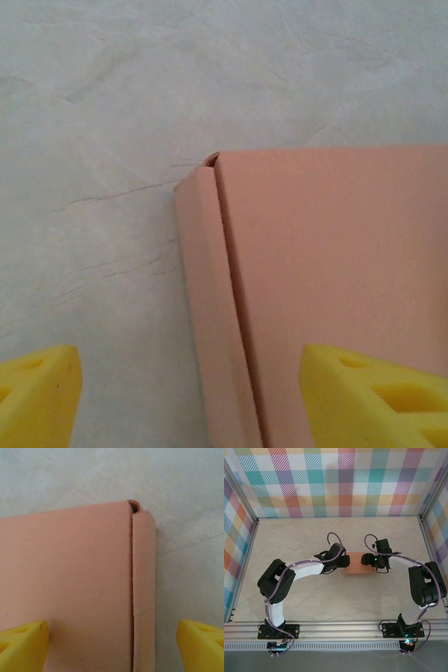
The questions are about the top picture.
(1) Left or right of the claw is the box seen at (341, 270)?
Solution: right
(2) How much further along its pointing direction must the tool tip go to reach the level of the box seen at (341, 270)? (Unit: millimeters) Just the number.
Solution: 40
